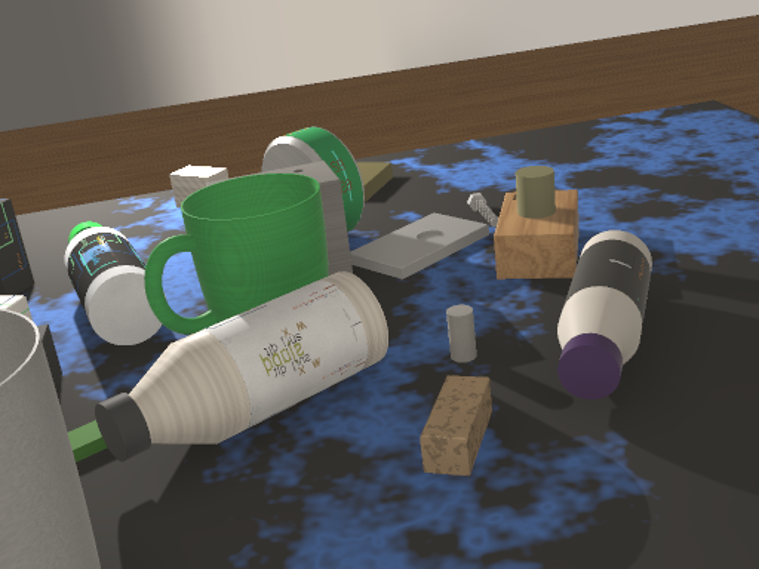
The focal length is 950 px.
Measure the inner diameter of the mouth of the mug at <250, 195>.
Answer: 8.0 centimeters
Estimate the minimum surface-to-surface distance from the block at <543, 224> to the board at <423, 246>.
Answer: 1.4 centimeters
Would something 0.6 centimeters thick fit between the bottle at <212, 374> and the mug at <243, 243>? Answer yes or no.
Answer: yes
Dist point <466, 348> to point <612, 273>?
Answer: 8.9 centimeters
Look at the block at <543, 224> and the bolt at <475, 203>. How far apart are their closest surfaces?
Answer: 0.7 centimeters
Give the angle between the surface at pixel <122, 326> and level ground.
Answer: 90°
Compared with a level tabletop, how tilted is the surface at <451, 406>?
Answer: 0°
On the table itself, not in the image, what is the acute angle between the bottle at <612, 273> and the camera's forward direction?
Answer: 21°
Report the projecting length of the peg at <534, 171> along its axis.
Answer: 2.9 centimeters
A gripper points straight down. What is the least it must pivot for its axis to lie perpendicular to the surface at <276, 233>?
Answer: 89°
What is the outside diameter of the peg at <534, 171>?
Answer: 2.6 centimeters
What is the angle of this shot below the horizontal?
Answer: 24°
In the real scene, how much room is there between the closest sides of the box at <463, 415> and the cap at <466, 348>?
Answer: 4.9 centimeters
